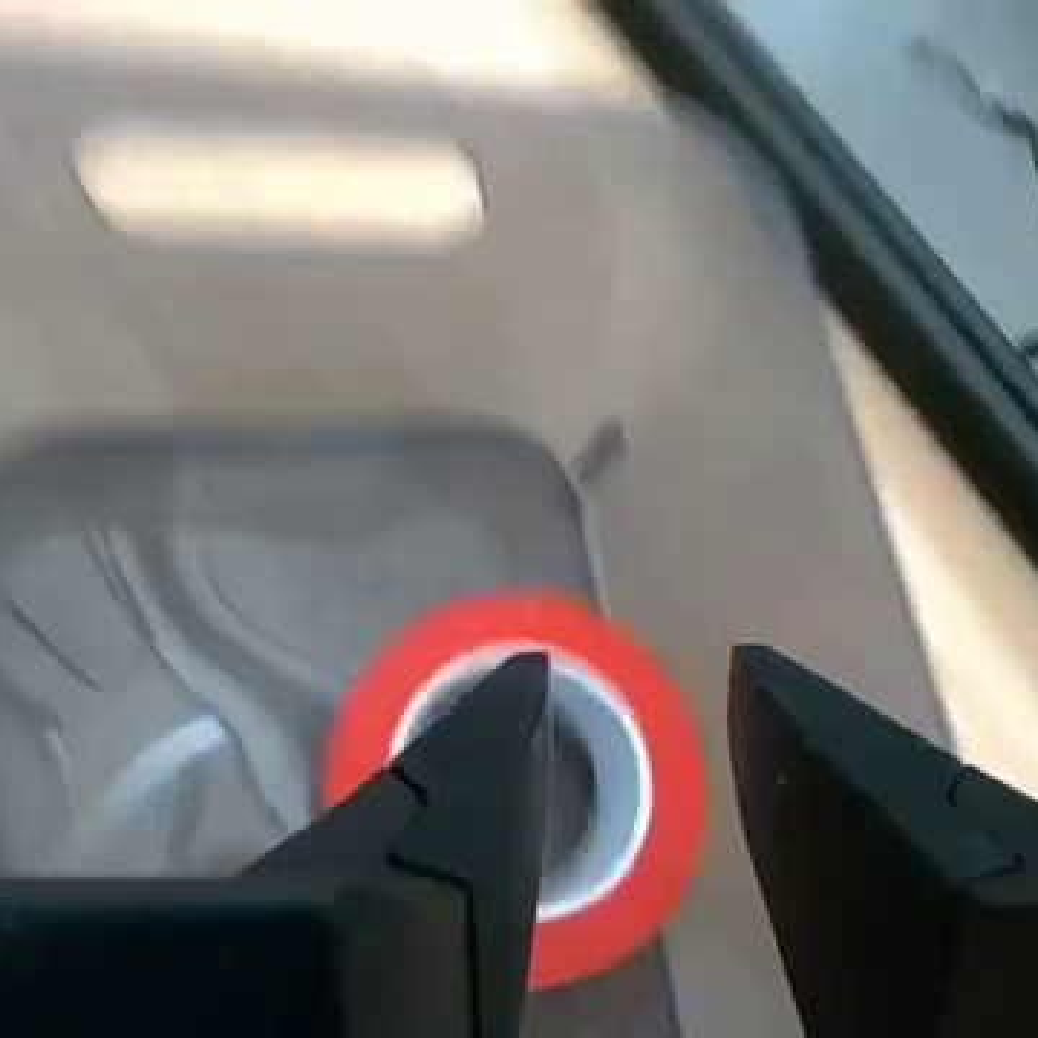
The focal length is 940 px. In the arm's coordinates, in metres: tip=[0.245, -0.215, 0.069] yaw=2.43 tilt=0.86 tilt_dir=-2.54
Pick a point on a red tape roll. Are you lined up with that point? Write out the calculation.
Red tape roll: pixel (615, 840)
Where the gripper would land if it went straight down: (489, 795)
Gap right in the picture ≈ 0.015 m
Gap up in the picture ≈ -0.011 m
Picture right, in the arm's axes = (cos(yaw), sin(yaw)) = (cos(2.43), sin(2.43)) = (-0.757, 0.653)
Picture up, in the arm's axes = (-sin(yaw), cos(yaw)) = (-0.653, -0.757)
Move = gap right · picture right + gap up · picture up = 0.015 · (-0.757, 0.653) + (-0.011) · (-0.653, -0.757) = (-0.004, 0.018) m
Target = tip + move = (0.245, -0.215) + (-0.004, 0.018) = (0.241, -0.197) m
Distance to move = √((-0.004)² + 0.018²) = 0.018 m
Lined up (within 0.02 m)? 0.018 < 0.02, so yes
